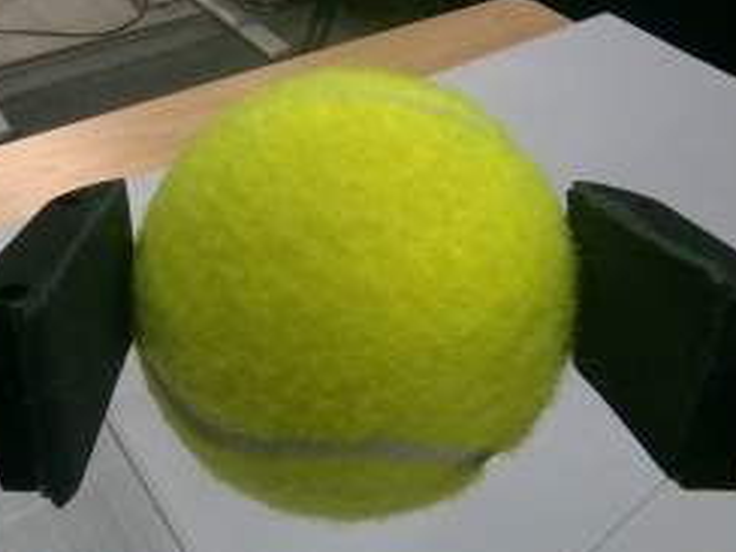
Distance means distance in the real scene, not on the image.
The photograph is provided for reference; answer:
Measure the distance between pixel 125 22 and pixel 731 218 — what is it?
192.2cm

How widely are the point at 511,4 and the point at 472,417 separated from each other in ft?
2.25

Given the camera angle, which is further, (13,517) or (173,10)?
(173,10)

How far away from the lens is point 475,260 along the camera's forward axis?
0.07 m

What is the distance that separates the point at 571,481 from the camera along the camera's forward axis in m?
0.28

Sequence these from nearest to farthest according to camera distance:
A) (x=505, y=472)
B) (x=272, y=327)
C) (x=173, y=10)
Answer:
(x=272, y=327)
(x=505, y=472)
(x=173, y=10)

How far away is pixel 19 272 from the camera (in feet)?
0.24

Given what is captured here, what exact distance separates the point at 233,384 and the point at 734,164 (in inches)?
19.95

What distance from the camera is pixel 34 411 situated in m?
0.07

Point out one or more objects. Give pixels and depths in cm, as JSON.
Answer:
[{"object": "ball", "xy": [351, 291], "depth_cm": 6.6}]

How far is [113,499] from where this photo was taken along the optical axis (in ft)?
0.80

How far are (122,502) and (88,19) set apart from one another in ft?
6.62

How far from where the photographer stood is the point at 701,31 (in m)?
1.19

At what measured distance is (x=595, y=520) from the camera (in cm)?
27.4

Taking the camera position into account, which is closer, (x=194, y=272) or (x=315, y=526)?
(x=194, y=272)

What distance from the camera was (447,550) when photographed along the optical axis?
25.3 centimetres

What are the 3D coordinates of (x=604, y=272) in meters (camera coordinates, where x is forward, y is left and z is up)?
(0.093, -0.032, 0.000)

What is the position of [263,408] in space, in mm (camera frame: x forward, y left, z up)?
(70, 11, -14)
